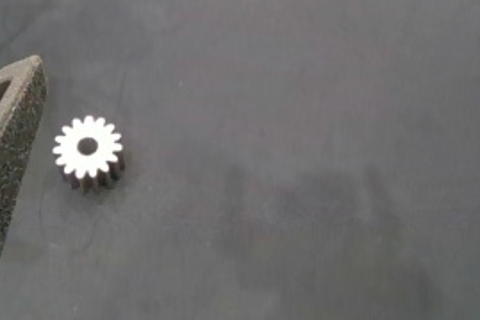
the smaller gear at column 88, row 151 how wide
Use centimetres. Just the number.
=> 4.8
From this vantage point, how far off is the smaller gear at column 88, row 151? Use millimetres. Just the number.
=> 447
